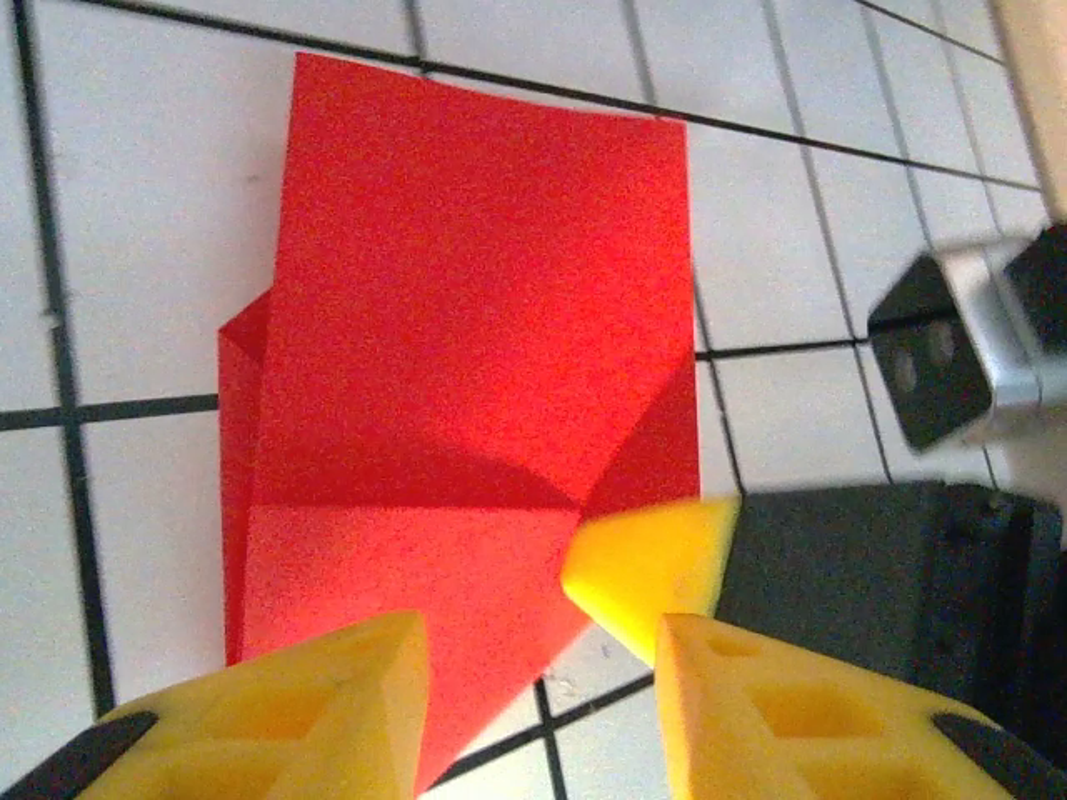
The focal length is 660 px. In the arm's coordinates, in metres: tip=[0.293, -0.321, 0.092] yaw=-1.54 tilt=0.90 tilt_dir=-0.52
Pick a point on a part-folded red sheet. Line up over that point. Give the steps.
Part-folded red sheet: at (457, 379)
Spot straight below the gripper: (349, 619)
Offset right in the image ≈ 0.005 m
Offset up in the image ≈ 0.050 m
Image right, in the arm's axes = (cos(yaw), sin(yaw)) = (cos(-1.54), sin(-1.54)) = (0.031, -1.000)
Image up, in the arm's axes = (-sin(yaw), cos(yaw)) = (1.000, 0.031)
Move = offset right · image right + offset up · image up = 0.005 · (0.031, -1.000) + 0.050 · (1.000, 0.031) = (0.050, -0.003) m
Target = tip + move = (0.293, -0.321) + (0.050, -0.003) = (0.343, -0.324) m
Length of the move = √(0.050² + (-0.003)²) = 0.050 m
Lined up to begin with (within 0.02 m)? 0.050 ≥ 0.02, so no
